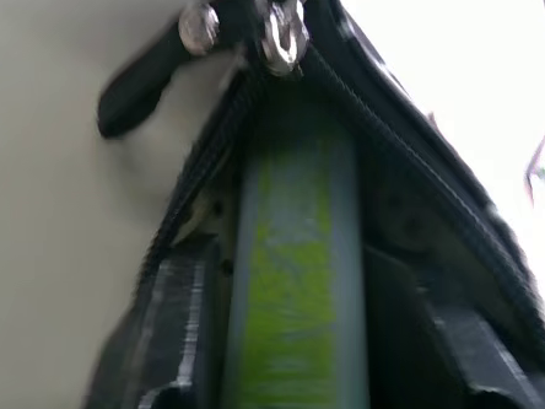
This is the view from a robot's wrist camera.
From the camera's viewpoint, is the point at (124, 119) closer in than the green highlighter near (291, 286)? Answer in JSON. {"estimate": false}
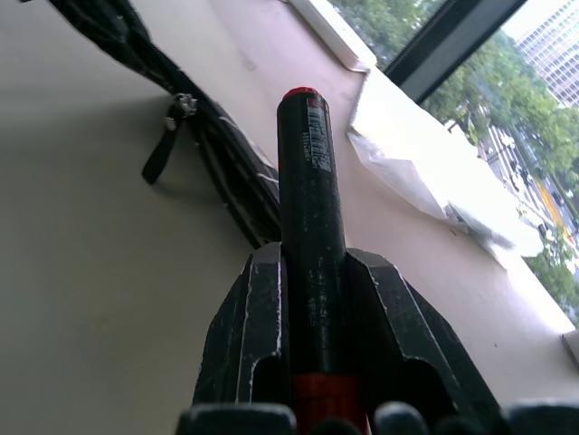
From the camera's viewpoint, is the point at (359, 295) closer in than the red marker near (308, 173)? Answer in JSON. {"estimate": true}
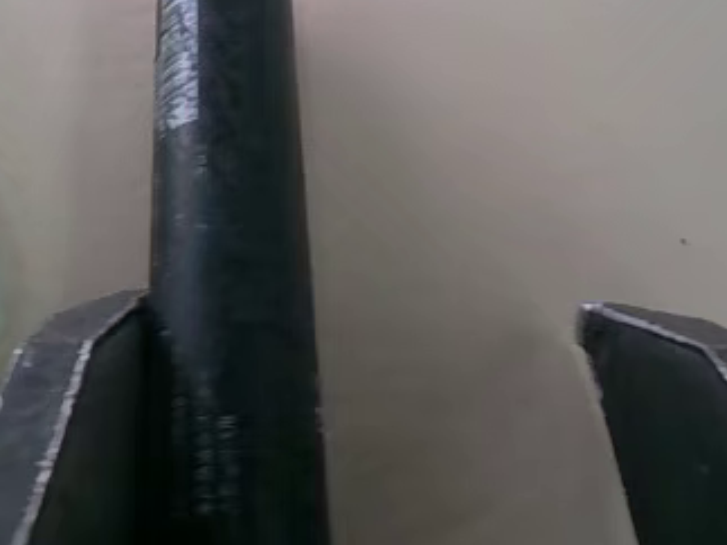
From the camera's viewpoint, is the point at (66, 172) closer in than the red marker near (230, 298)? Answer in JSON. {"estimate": false}
